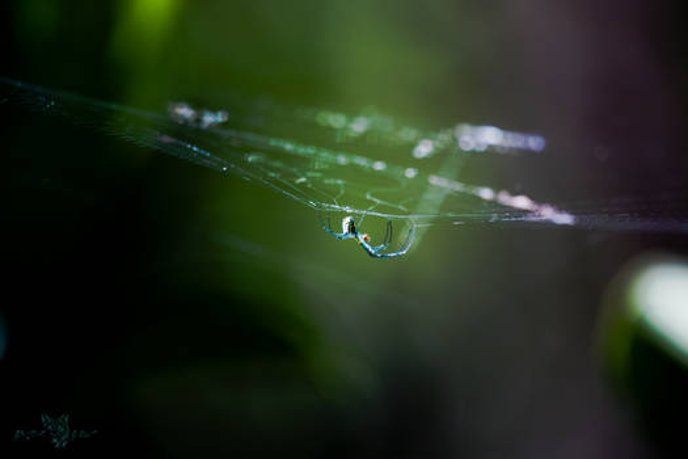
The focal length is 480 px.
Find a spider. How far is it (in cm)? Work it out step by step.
Pixel: (367, 239)
Opposite edges: (320, 223), (409, 248)
Size in the image = sqrt((409 - 320)**2 + (248 - 223)**2) = 92 px
Actual size ~ 1.4 cm
Distance from the camera = focal length * actual size / size in the image = 480 * 1.4 / 92 = 7.3 cm
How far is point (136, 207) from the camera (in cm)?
9.5
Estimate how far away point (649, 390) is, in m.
0.097
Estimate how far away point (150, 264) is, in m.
0.098
